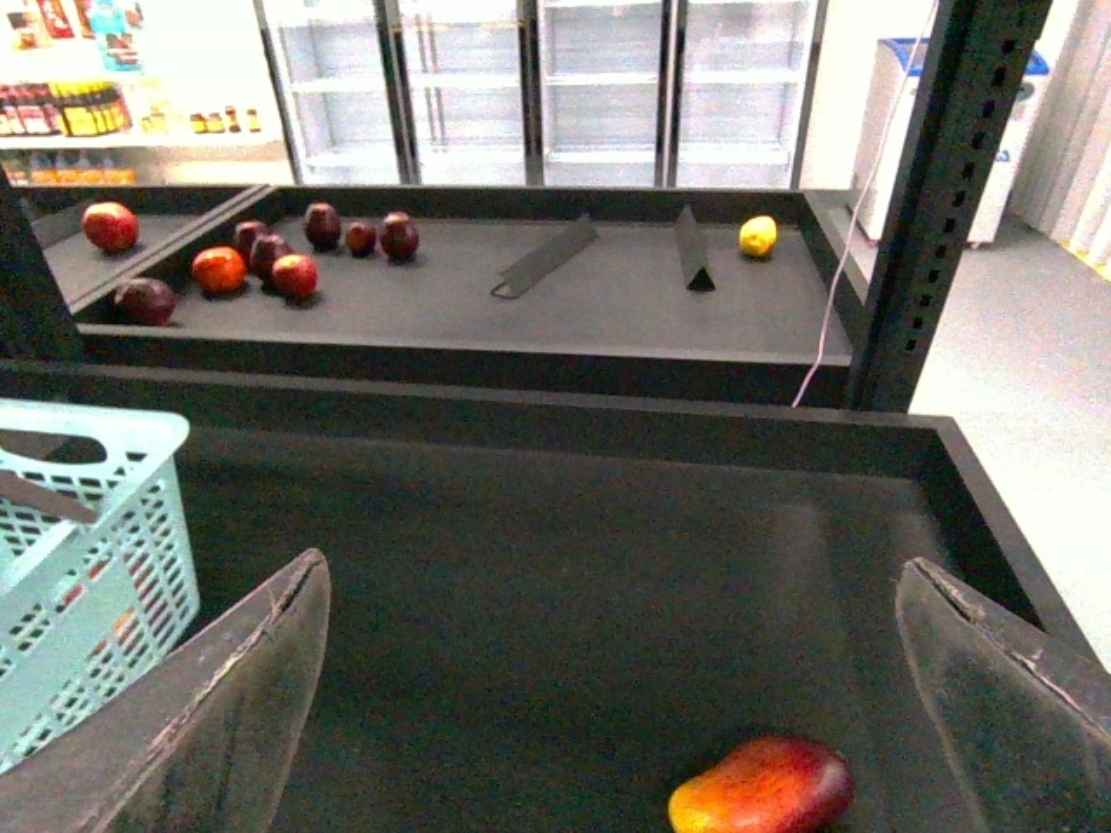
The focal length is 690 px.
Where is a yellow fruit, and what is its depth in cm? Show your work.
Location: (757, 235)
Endpoints: (757, 216), (757, 259)
Size in the image = 259 - 216 = 43 px
Physical size ≈ 8.3 cm
Distance from the camera = focal length × physical size / size in the image = 690 × 8.3 / 43 = 133.2 cm
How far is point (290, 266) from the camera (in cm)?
119.3
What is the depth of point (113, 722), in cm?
6.8
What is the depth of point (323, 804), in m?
0.472
